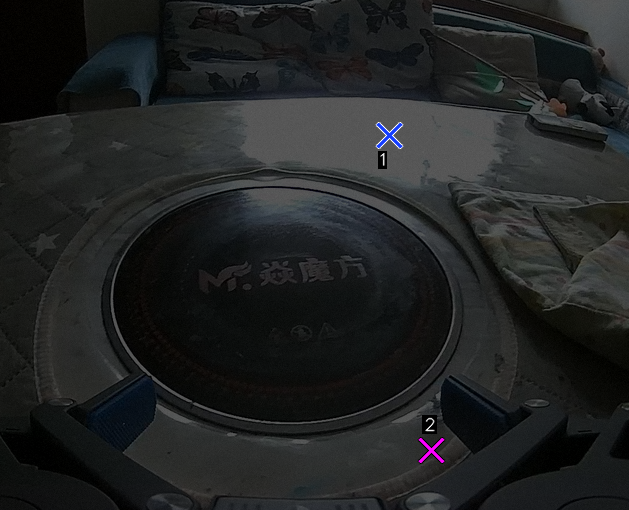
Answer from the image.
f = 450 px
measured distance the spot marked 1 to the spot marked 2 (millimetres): 388
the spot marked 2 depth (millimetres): 195
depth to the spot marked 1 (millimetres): 504
